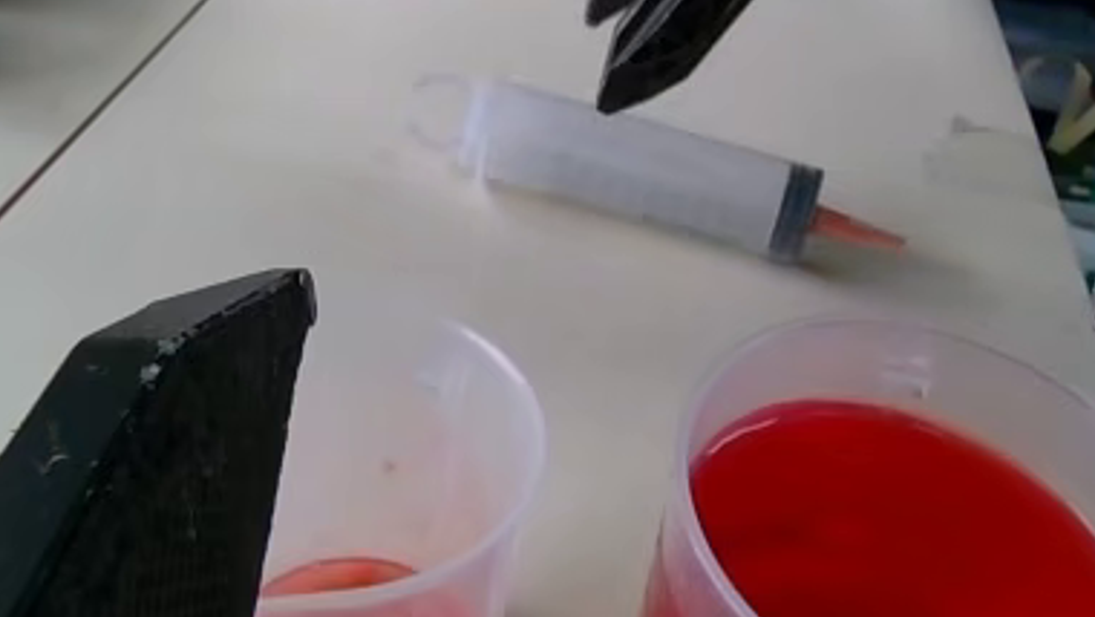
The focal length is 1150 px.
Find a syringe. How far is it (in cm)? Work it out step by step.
Pixel: (528, 139)
Endpoints: (463, 122), (902, 243)
Size in pixels = sqrt((902 - 463)^2 + (243 - 122)^2) = 455 px
Physical size: about 16.8 cm
Distance = focal length * physical size / size in pixels = 1150 * 16.8 / 455 = 42.5 cm
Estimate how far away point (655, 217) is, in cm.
41.5
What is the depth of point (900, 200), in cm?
45.8
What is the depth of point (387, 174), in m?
0.42
